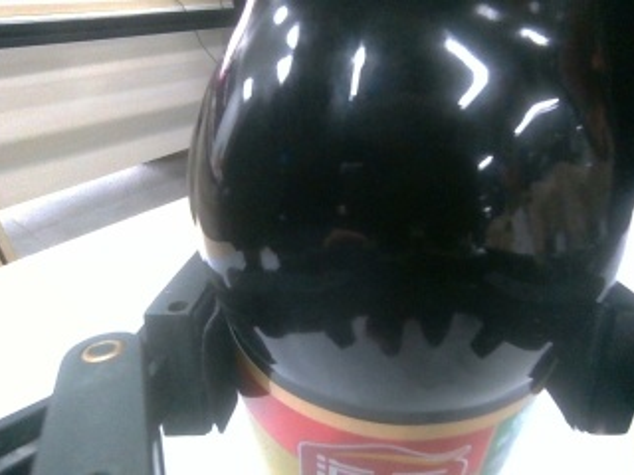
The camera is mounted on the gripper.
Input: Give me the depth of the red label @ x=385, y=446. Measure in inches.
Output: 2.8 inches
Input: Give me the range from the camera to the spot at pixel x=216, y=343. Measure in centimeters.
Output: 8.0 centimeters
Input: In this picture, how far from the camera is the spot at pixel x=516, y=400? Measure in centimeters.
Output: 6.8 centimeters
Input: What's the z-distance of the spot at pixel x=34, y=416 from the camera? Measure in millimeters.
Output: 66 millimeters
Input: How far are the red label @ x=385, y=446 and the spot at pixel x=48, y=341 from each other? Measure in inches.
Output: 9.2 inches
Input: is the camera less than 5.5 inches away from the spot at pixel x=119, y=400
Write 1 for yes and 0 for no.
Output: 1
